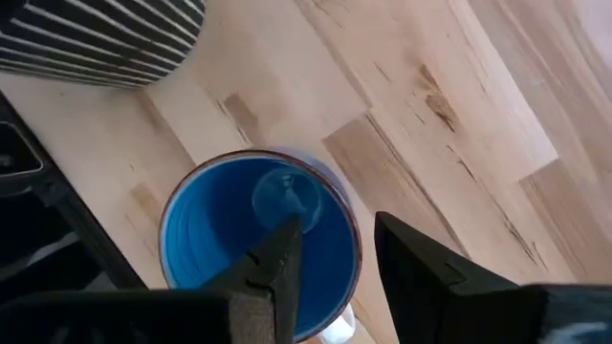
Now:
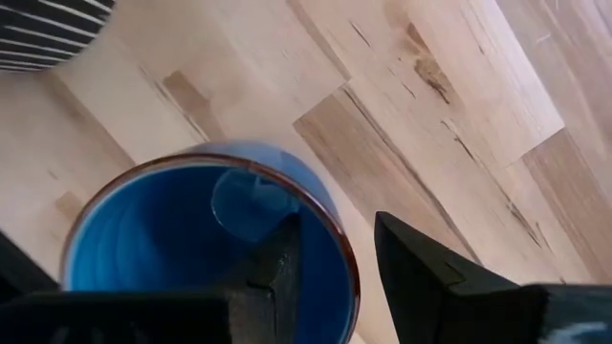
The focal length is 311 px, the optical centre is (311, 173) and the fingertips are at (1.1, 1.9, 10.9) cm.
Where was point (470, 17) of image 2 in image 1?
[475, 63]
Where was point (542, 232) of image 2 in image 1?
[538, 251]
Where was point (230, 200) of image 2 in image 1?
[267, 198]
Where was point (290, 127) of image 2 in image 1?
[319, 143]
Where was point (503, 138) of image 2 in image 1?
[502, 163]
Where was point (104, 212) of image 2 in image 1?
[183, 198]
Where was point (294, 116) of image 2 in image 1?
[323, 134]
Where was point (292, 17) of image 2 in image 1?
[329, 57]
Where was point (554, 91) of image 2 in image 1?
[548, 126]
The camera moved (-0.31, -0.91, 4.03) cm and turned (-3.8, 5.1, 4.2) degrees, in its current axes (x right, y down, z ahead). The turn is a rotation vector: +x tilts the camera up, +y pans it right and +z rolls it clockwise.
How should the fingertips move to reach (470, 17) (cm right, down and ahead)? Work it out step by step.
Same point in image 1: (475, 63)
Lens distortion: small
Without the rotation = (475, 63) rotated by (3.8, -5.1, -4.2) degrees = (436, 34)
Disparity in x = 436 - 470 = -34 px
Pixels from centre = 436 - 311 = 125 px
Depth = (focal length * move right - pixels from centre * move ahead) / disparity = (311 * (-0.31) - 125 * 4.03) / (-34) = (-96.41 - 503.75) / (-34) = -600.16 / (-34) = 17.7 cm
Right of the camera: about 9.3 cm
Down from the camera: about -9.0 cm
From the fingertips = (right, down, depth) - fingertips = (9.3, -9.0, 17.7) - (1.1, 1.9, 10.9) = (8.2, -10.9, 6.8) cm
Would closing now pinch that exact spot? no
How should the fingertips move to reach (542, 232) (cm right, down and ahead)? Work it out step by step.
Same point in image 1: (538, 251)
Lens distortion: small
Without the rotation = (538, 251) rotated by (3.8, -5.1, -4.2) degrees = (500, 211)
Disparity in x = 500 - 542 = -42 px
Pixels from centre = 500 - 311 = 189 px
Depth = (focal length * move right - pixels from centre * move ahead) / disparity = (311 * (-0.31) - 189 * 4.03) / (-42) = (-96.41 - 761.67) / (-42) = -858.08 / (-42) = 20.4 cm
Right of the camera: about 15.4 cm
Down from the camera: about 4.0 cm
From the fingertips = (right, down, depth) - fingertips = (15.4, 4.0, 20.4) - (1.1, 1.9, 10.9) = (14.3, 2.1, 9.5) cm
Would closing now pinch that exact spot? no
